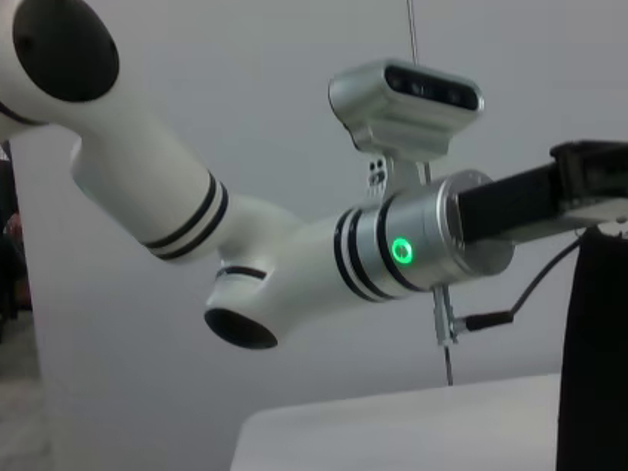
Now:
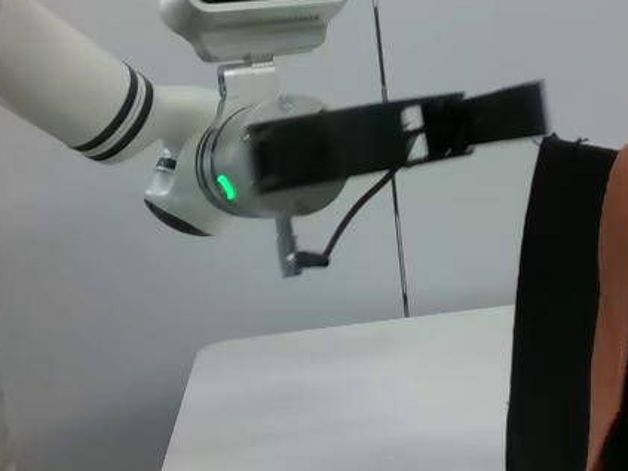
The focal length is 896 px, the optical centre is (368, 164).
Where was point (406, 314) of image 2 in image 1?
[449, 382]
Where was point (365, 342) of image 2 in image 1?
[409, 412]
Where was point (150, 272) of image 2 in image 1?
[198, 340]
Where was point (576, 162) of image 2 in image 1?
[617, 257]
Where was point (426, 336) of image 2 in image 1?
[470, 407]
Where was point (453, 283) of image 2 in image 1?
[496, 352]
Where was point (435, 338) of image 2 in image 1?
[479, 408]
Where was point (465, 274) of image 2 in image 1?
[508, 343]
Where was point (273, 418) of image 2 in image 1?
out of view
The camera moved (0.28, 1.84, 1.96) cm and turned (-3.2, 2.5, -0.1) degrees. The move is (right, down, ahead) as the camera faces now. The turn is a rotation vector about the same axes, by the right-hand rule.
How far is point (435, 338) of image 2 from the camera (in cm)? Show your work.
In image 1: (479, 408)
Lens distortion: small
With the camera's turn undone = (479, 408) rotated by (3.2, -2.5, 0.1) degrees = (438, 354)
Shift in y = 354 - 338 = 16 px
Pixels from centre = 354 - 164 = 190 px
Depth = (focal length * move down - pixels from centre * move ahead) / shift = (896 * 1.84 - 190 * 1.96) / 16 = (1648.64 - 372.4) / 16 = 1276.24 / 16 = 79.8 cm
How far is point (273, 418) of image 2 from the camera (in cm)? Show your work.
In image 1: out of view, so can't triangulate
Estimated depth ≈ 65.8 cm
